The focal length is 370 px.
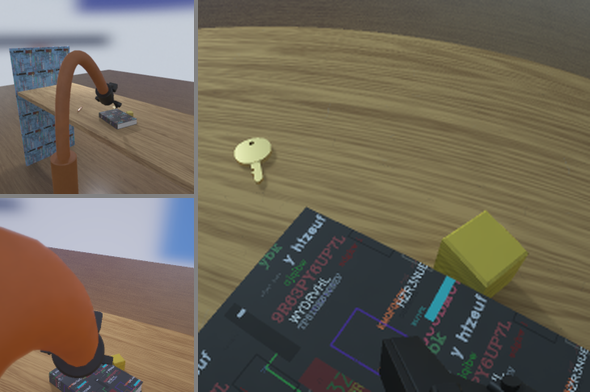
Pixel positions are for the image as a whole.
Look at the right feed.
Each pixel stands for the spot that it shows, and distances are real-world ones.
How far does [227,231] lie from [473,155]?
0.560 feet

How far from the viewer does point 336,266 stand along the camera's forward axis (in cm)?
16.3

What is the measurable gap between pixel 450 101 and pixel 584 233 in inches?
5.78

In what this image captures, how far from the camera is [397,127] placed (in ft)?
0.90

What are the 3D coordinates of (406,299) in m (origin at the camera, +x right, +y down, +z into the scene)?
(0.006, 0.043, 0.155)

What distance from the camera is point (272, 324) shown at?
14.2 cm

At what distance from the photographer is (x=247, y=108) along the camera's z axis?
0.937 feet

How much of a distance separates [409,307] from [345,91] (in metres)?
0.21

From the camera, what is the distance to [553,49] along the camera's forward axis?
2.05 m

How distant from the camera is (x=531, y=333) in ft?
0.49

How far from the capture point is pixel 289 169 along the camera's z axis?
0.785 ft

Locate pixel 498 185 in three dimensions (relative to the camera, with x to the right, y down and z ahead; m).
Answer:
(0.069, -0.008, 0.241)

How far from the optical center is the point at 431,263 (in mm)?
199
